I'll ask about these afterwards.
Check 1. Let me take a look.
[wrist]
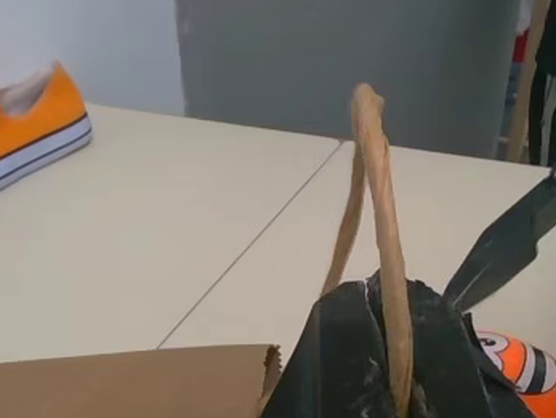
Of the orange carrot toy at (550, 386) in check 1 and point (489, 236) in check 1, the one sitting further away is the orange carrot toy at (550, 386) in check 1.
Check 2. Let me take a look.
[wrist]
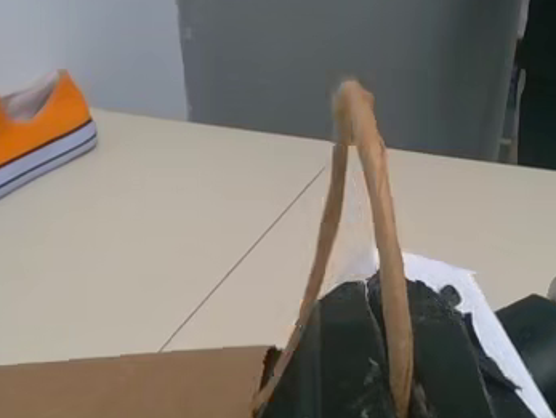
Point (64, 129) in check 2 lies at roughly 622 millimetres from the camera.
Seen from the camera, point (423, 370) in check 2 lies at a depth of 64 millimetres.
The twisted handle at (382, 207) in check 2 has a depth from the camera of 72 millimetres.
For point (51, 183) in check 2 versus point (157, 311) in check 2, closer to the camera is point (157, 311) in check 2.
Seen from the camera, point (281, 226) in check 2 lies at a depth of 504 millimetres.
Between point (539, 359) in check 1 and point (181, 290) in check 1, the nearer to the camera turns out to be point (539, 359) in check 1.
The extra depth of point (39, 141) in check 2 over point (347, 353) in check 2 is 534 millimetres.
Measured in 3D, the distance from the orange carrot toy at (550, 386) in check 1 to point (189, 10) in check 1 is 785 millimetres.
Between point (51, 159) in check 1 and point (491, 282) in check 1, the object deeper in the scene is point (51, 159) in check 1.
